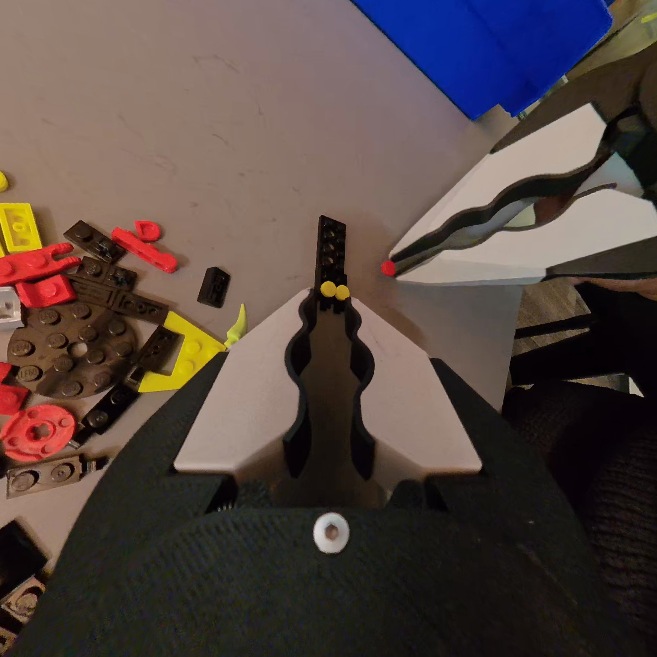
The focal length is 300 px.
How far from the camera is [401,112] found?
0.747ft

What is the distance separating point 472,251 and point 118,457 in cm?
14.4

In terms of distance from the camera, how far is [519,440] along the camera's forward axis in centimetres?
7.0

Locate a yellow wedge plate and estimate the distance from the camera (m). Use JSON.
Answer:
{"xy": [183, 354], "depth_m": 0.117}

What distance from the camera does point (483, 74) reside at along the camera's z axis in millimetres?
241

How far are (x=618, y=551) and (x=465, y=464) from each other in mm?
150

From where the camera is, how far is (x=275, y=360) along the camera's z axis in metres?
0.09

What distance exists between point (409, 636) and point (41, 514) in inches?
4.34

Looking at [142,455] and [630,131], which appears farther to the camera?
[630,131]

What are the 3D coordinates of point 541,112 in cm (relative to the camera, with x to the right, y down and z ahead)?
(9.4, -9.6, 13.1)

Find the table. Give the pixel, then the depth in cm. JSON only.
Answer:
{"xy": [171, 103], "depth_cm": 13.8}

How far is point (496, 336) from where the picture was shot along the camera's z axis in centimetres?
23.2

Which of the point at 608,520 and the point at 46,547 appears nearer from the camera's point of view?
the point at 46,547

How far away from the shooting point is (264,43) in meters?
0.17

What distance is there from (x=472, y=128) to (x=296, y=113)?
19.8cm

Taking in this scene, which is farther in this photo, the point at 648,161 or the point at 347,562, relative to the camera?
the point at 648,161

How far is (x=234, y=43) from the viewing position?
162 millimetres

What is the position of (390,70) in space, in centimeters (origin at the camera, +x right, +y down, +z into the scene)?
(4.8, -19.9, 23.1)

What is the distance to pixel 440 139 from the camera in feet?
0.81

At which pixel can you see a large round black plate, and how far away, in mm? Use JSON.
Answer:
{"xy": [72, 353], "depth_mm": 103}

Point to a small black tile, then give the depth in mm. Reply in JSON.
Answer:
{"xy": [213, 287], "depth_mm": 128}

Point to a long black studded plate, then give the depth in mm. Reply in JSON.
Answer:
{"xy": [330, 245], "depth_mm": 162}
